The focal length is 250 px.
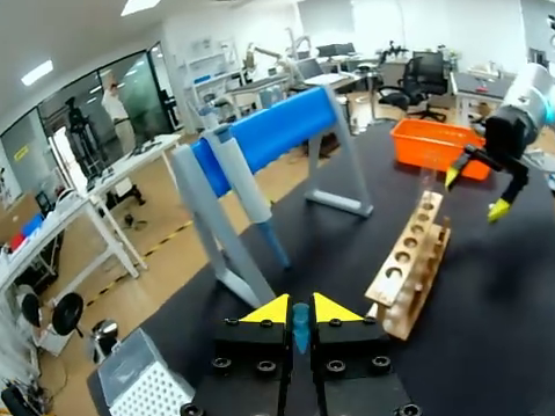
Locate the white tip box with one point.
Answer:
[154, 401]

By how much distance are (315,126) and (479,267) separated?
1.223 feet

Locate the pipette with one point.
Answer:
(246, 187)

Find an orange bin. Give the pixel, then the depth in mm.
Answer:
(438, 143), 502 mm

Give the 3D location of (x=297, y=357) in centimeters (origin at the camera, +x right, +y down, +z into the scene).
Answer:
(2.3, 20.9, 29.8)

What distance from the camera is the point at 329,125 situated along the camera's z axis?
1.310ft

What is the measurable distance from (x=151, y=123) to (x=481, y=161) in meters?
6.046

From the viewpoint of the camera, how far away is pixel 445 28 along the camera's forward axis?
9.419 ft

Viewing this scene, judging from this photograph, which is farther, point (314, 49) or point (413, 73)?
point (314, 49)

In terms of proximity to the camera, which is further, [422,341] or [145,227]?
[145,227]

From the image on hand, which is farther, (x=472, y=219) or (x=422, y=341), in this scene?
(x=472, y=219)

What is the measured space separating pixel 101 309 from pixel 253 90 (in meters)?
2.899

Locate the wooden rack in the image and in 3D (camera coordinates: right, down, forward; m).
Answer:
(413, 262), at (0.174, 0.072, 0.279)

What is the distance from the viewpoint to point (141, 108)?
4714 millimetres

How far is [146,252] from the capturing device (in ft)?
6.197

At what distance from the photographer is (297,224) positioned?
20.83 inches

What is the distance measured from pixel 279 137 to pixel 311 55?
125.96 inches

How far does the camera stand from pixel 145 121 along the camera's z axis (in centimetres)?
486.8

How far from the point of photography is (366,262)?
0.401 m

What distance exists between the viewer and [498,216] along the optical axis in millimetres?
251

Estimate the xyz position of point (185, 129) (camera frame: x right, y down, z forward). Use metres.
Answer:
(-1.957, -1.642, 4.770)
